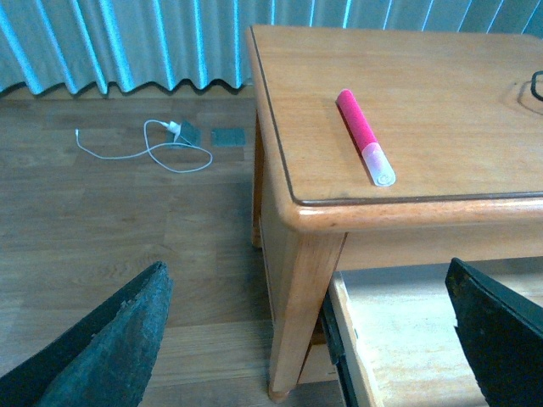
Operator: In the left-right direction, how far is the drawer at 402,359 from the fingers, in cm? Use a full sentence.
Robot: The sideways correction needed to align the end effector with the drawer at 402,359 is 13.2 centimetres right.
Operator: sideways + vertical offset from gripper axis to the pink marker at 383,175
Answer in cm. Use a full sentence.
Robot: To line the gripper up with the pink marker at 383,175 in its own frame, it should move 7.7 centimetres right and 4.2 centimetres down.
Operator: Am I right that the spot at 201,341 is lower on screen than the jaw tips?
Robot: Yes.
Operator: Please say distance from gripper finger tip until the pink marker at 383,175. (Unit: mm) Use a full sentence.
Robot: Measured at the fingertips, my distance to the pink marker at 383,175 is 182 millimetres.
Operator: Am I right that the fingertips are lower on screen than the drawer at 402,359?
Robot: No.
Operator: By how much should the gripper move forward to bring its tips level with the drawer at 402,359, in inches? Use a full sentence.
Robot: The gripper's remaining advance to be level with the drawer at 402,359 is 6.0 inches.
